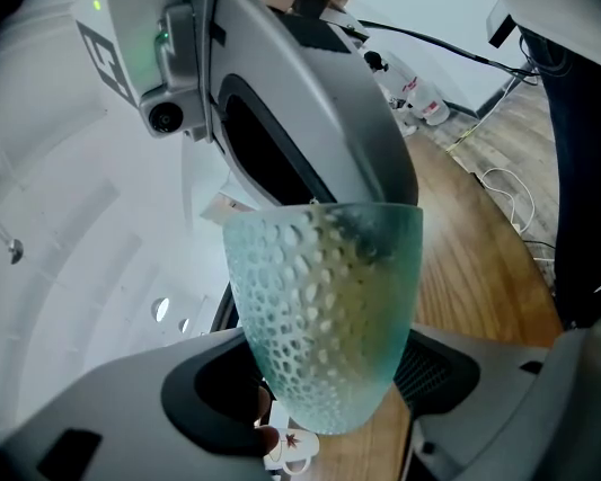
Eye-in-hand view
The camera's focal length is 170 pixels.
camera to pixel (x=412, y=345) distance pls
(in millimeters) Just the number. 73
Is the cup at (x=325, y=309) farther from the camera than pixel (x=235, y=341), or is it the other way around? pixel (x=235, y=341)
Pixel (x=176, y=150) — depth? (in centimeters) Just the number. 156.1
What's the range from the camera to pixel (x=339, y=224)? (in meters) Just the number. 0.050
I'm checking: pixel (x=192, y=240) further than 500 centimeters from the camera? nope
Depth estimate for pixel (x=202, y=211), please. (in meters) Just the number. 3.419
